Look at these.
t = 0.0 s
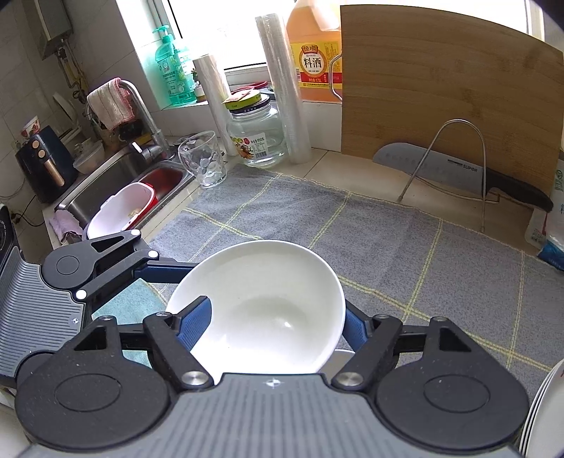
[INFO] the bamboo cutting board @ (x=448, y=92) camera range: 0.253 meters.
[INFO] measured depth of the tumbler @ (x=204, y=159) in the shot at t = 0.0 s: 0.473 meters.
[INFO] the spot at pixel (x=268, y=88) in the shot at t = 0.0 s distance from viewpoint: 0.543 meters.
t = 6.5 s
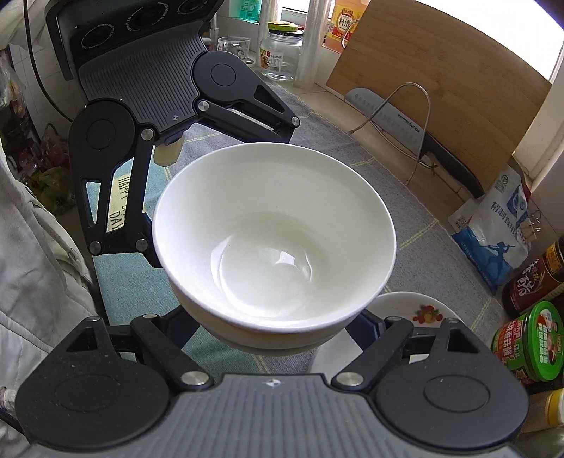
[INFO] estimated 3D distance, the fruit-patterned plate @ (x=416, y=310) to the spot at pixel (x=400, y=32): 0.444 meters.
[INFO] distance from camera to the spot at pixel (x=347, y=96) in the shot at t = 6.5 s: 0.423 meters.
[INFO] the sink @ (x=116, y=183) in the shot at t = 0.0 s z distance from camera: 0.920 meters.
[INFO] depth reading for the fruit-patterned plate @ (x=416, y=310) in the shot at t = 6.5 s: 0.217 meters.
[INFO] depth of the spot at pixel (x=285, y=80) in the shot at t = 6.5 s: 0.564 meters.
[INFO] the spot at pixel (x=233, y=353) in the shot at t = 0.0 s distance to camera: 0.147 meters.
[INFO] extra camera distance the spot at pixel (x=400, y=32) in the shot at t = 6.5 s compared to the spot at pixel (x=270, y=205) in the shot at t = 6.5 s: 0.151 meters.
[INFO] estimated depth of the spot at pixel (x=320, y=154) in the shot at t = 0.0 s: 0.516 meters.
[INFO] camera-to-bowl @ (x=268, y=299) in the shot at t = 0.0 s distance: 0.160 meters.
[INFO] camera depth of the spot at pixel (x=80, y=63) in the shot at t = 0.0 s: 0.835 meters.
